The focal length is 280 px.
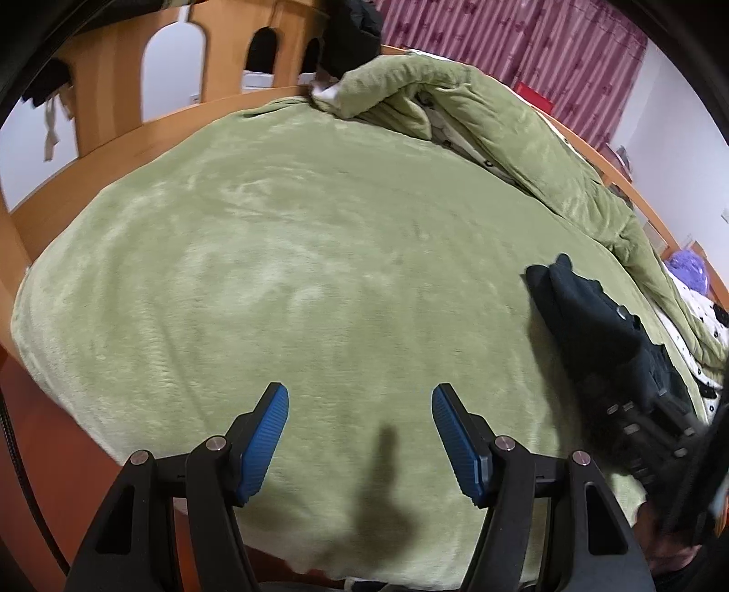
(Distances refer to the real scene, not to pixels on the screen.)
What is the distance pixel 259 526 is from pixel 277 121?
575mm

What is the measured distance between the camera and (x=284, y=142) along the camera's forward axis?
0.357 metres

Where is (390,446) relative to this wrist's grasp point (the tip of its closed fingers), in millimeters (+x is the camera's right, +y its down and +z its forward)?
(16, 35, 8)

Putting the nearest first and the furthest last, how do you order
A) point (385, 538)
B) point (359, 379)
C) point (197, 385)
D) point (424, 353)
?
point (385, 538) → point (197, 385) → point (359, 379) → point (424, 353)

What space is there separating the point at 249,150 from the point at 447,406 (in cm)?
38.5

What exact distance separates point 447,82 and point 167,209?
61.5cm

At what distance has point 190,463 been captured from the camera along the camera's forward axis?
61mm

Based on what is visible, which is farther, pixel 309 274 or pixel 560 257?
pixel 560 257

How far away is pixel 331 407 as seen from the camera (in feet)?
0.471

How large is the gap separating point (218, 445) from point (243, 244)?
0.167m

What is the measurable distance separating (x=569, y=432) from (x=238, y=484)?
23.9 centimetres

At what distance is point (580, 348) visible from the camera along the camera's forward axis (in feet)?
0.629

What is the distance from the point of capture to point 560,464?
2.50 inches

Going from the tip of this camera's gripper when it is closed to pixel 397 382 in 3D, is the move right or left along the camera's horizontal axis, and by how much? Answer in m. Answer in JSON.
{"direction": "right", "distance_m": 0.022}

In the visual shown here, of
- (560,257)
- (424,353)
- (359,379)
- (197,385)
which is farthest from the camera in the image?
(560,257)

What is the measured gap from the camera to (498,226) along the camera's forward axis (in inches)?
13.96

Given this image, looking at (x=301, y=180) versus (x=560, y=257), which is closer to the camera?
(x=301, y=180)

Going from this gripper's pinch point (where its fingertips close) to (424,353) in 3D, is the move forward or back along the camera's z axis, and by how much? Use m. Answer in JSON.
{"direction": "forward", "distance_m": 0.051}

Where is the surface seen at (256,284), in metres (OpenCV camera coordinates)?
(-0.069, -0.021, 0.179)

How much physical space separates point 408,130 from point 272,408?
0.674 meters

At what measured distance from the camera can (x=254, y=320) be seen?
0.534ft

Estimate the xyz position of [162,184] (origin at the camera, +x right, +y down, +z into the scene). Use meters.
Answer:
(-0.208, -0.139, 0.218)

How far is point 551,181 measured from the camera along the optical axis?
0.527 metres

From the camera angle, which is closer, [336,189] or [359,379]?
[359,379]

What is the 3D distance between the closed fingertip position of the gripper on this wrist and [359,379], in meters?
0.028

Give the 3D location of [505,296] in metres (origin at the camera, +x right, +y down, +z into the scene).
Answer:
(0.143, -0.020, 0.251)

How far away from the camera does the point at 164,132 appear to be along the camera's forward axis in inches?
10.67
